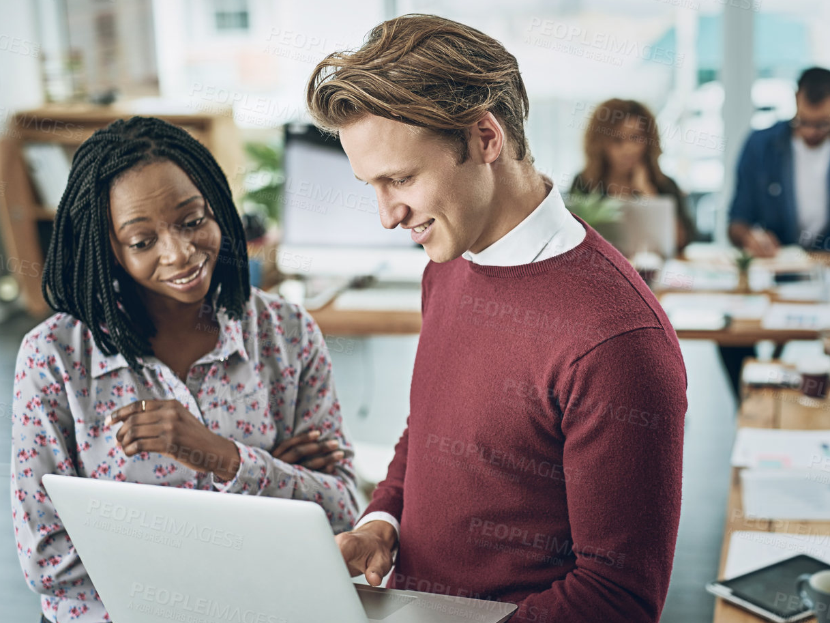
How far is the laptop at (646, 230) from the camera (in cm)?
402.0
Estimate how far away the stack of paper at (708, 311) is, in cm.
355.5
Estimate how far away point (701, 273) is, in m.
3.94
